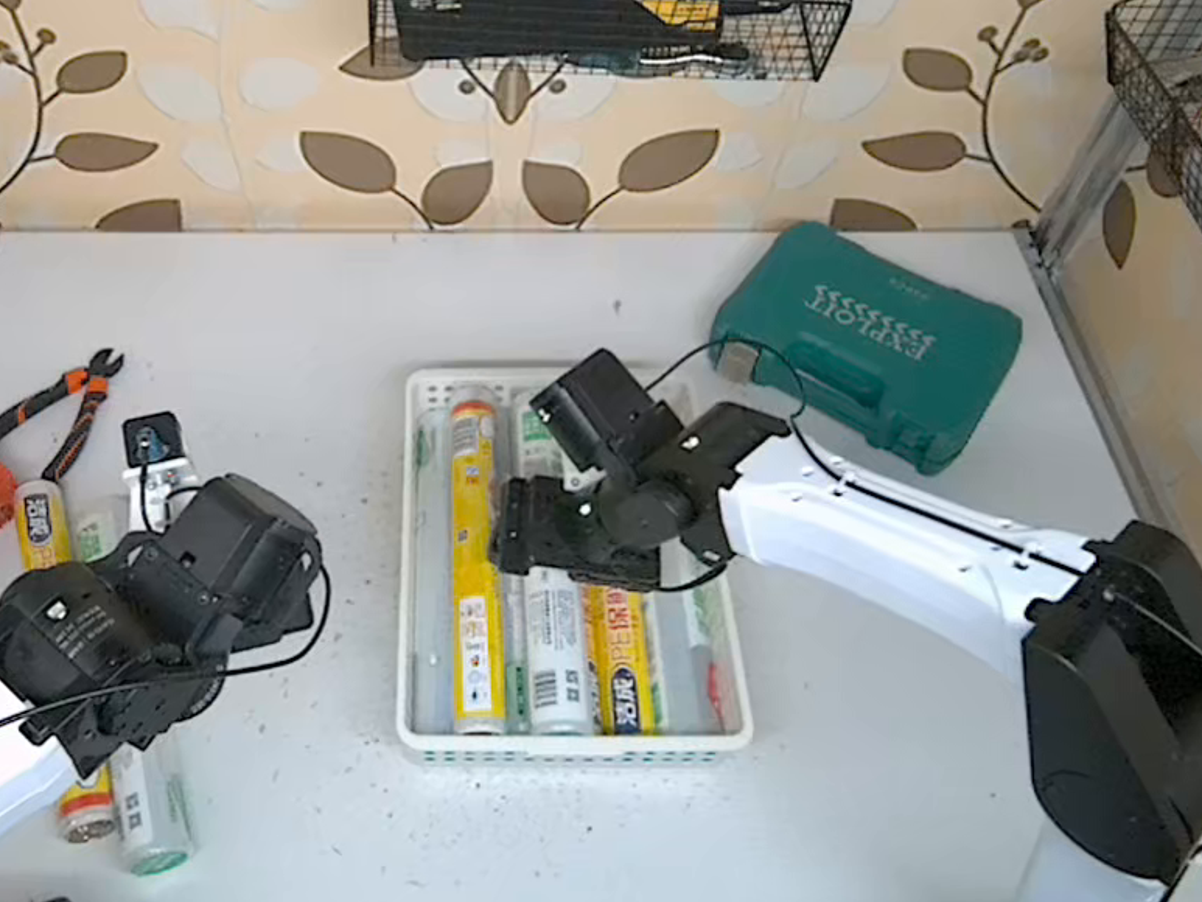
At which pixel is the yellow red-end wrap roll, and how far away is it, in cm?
(87, 811), 82.5 cm
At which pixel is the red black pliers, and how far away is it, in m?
(92, 381), 1.091 m
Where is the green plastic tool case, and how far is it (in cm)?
(821, 311), 109.6 cm
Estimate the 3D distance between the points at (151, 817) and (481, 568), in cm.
29.7
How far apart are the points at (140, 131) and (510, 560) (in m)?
0.63
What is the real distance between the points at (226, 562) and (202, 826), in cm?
40.8
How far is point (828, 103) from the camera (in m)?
1.14
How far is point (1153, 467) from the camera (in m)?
1.10
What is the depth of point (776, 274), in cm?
113.7
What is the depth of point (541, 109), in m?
1.14
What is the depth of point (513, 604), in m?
0.90
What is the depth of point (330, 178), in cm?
121.7
